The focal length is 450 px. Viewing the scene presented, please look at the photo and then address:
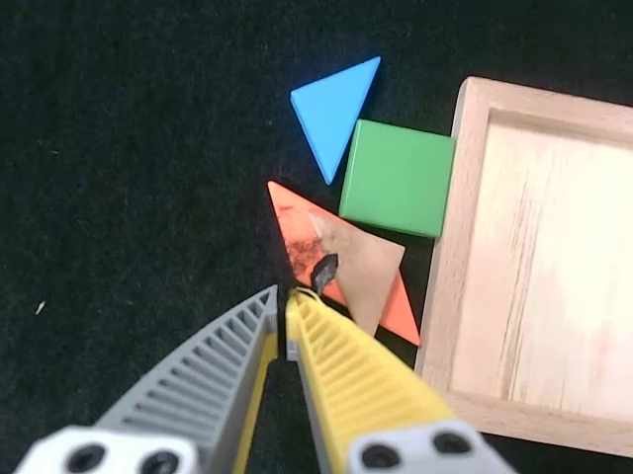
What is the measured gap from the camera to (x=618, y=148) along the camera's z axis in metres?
0.161

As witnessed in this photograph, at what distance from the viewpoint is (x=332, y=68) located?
0.161 m

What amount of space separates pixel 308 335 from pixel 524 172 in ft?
0.331

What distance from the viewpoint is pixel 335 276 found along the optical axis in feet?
0.464

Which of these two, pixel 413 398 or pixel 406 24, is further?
pixel 406 24

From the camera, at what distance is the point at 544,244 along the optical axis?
15.7 cm

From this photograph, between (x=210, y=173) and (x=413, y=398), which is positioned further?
(x=210, y=173)

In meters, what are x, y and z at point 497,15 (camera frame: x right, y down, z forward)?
(0.069, -0.078, 0.164)

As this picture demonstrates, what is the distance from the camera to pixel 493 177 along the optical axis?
0.521 feet

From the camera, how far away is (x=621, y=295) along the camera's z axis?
0.157 meters

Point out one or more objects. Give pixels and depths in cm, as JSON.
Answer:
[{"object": "orange triangle", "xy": [292, 227], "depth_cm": 14.7}]

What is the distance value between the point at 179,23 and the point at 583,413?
0.194 m

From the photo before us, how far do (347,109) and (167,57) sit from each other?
0.215 feet

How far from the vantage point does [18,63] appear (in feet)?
0.515

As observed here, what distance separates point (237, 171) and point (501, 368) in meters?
0.112

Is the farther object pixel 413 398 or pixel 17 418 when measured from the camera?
pixel 17 418

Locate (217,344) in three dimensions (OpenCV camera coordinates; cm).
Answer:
(-2.1, 2.7, 10.6)

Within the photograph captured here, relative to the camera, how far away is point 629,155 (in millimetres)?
160
